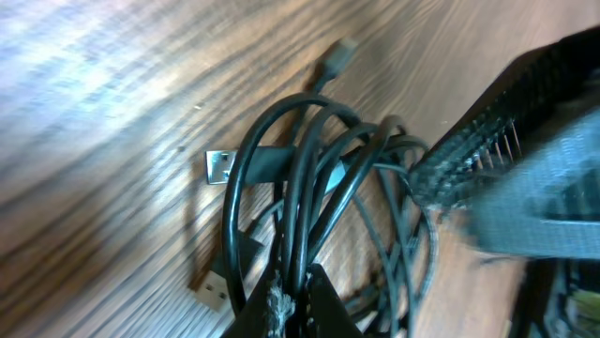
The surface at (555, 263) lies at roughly 32.3 centimeters from the camera.
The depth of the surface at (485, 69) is 28.3 centimeters.
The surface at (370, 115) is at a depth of 18.4 centimeters.
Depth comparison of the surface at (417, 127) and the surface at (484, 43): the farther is the surface at (484, 43).
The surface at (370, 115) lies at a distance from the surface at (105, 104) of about 13.6 centimeters.
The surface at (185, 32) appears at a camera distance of 11.8 centimeters.
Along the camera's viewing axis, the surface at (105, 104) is 10.2 centimeters out.
